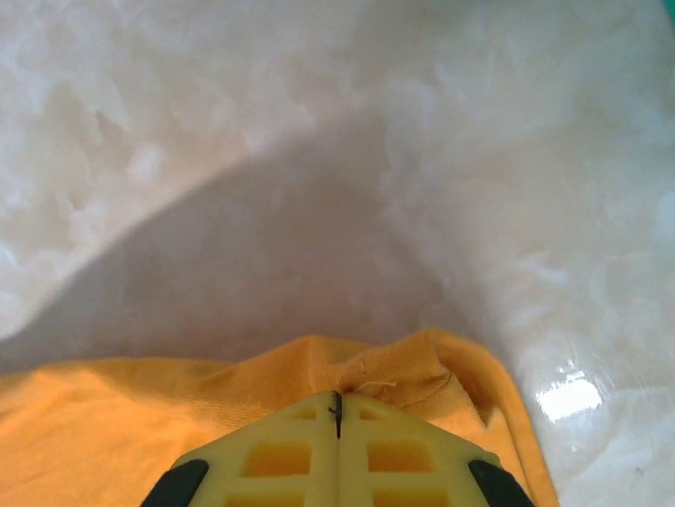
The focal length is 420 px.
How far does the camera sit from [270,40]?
150 mm

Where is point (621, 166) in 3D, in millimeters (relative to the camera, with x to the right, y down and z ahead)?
(102, -33, 147)

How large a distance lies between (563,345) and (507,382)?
2.7 centimetres

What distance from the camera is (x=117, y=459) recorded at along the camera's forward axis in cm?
19.1

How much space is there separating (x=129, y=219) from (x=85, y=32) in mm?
71

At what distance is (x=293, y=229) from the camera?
0.163 metres

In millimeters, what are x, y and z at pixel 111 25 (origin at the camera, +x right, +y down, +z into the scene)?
(-85, -87, 153)

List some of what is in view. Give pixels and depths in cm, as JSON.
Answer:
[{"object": "shirt", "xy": [158, 423], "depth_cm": 17.8}]

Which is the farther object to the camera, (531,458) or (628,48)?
(531,458)

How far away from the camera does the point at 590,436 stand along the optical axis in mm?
170

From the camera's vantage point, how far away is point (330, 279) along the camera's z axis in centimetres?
16.6

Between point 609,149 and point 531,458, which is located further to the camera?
point 531,458

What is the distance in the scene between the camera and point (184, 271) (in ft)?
0.563

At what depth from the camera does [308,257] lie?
165mm

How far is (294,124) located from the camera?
6.11 inches

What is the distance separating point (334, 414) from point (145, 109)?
140mm

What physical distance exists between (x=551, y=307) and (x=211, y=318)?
0.137 meters
